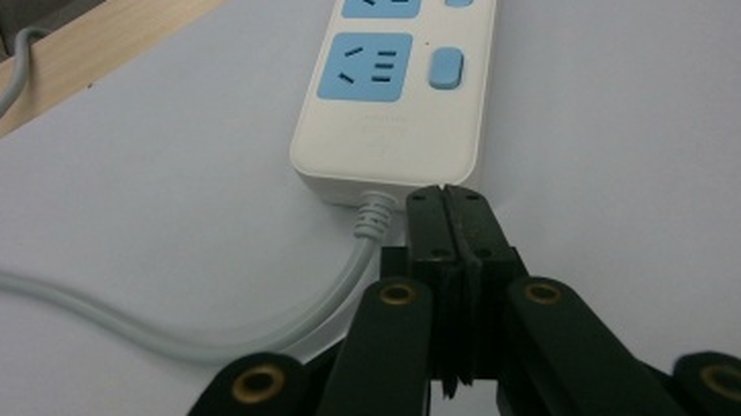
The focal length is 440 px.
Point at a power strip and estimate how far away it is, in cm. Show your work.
Position in the image: (386, 137)
Edge pixels: (317, 63), (487, 83)
Span in the image = √((487 − 317)² + (83 − 63)²) = 171 px
Actual span ≈ 7.0 cm
Distance from the camera = focal length × actual span ÷ span in the image = 440 × 7.0 ÷ 171 = 18.0 cm
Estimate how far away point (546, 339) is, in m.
0.06
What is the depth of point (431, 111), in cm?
16.6
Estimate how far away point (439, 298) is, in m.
0.08
